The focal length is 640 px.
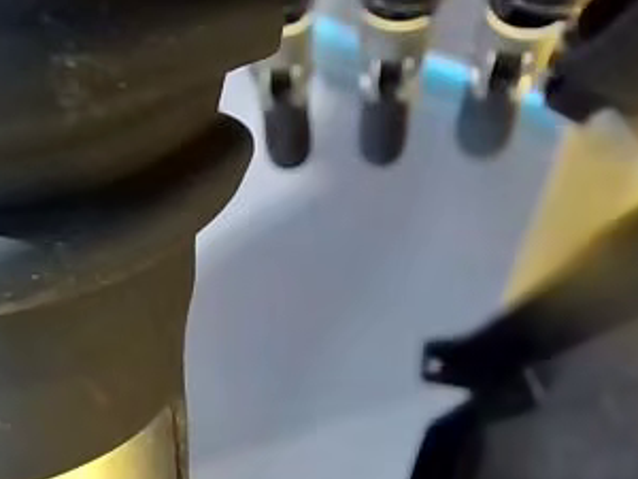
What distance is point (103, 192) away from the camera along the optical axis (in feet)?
0.21

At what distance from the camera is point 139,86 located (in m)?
0.06

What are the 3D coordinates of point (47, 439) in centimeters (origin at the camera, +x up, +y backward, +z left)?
(-2.3, -7.5, 3.2)

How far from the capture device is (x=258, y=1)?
0.07 metres

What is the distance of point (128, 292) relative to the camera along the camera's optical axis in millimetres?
71

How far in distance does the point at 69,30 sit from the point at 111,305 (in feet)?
0.10

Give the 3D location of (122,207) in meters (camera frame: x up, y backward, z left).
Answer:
(0.003, -0.063, 0.019)

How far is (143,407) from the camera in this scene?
8.3 centimetres

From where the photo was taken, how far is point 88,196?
2.45 inches

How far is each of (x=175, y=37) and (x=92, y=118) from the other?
1.0 centimetres

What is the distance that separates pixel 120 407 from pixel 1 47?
0.150ft

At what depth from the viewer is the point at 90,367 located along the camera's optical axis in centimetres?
7.3

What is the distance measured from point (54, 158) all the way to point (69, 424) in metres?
0.03

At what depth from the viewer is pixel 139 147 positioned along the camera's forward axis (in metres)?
0.06

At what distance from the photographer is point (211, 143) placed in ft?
0.23

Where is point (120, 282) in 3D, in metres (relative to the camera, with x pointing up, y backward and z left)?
(-0.005, -0.068, 0.021)
